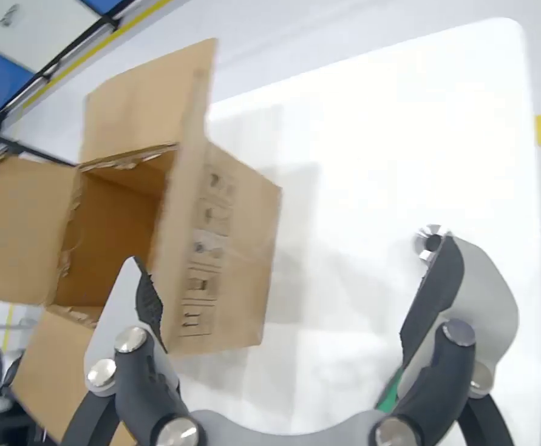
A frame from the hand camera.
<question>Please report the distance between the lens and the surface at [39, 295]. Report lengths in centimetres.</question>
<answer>48 cm.</answer>
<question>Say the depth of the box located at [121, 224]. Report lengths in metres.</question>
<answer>0.59 m.</answer>
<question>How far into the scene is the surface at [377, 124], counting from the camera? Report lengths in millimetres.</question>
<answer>388 mm.</answer>
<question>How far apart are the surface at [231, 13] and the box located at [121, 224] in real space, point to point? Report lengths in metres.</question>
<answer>1.73 m.</answer>
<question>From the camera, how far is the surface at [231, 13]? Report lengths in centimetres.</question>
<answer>178 cm.</answer>
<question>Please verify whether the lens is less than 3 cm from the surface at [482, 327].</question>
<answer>No.</answer>
